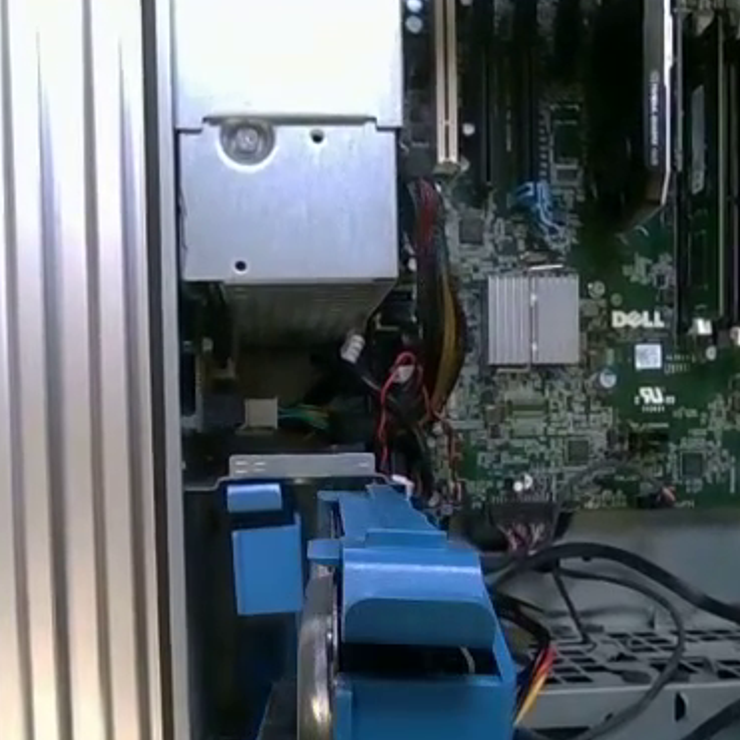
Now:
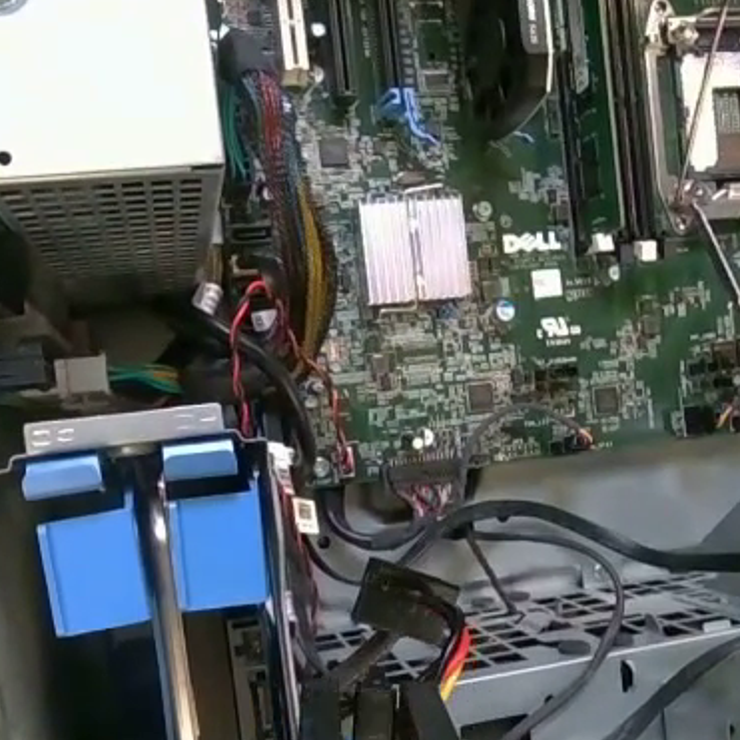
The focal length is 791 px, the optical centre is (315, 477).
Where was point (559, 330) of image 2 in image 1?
[655, 398]
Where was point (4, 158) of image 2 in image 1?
[241, 266]
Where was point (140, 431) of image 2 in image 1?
[312, 469]
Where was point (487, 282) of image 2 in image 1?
[594, 351]
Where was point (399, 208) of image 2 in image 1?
[523, 283]
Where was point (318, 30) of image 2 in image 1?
[468, 130]
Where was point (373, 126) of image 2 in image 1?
[508, 210]
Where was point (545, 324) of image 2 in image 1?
[643, 392]
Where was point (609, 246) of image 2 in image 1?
[707, 330]
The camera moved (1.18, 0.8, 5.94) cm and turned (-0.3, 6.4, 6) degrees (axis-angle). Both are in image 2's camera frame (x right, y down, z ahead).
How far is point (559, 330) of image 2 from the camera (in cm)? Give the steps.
In image 1: (655, 398)
Lens distortion: small
With the camera's turn undone = (655, 398) rotated by (0.3, -6.4, -6) degrees = (545, 368)
Shift in y = 368 - 330 = 38 px
Pixels from centre = 368 - 477 = -109 px
Depth = (focal length × move down - pixels from centre × move ahead) / shift = (791 × 0.8 - (-109) × 5.94) / 38 = (632.8 - (-647.46)) / 38 = 1280.26 / 38 = 33.7 cm
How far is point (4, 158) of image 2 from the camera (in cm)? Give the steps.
In image 1: (241, 266)
Lens distortion: small
With the camera's turn undone = (241, 266) rotated by (0.3, -6.4, -6) degrees = (128, 271)
Shift in x = 128 - 4 = 124 px
Pixels from centre = 128 - 315 = -187 px
Depth = (focal length × move right - pixels from centre × move ahead) / shift = (791 × 1.18 - (-187) × 5.94) / 124 = (933.38 - (-1110.78)) / 124 = 2044.16 / 124 = 16.5 cm
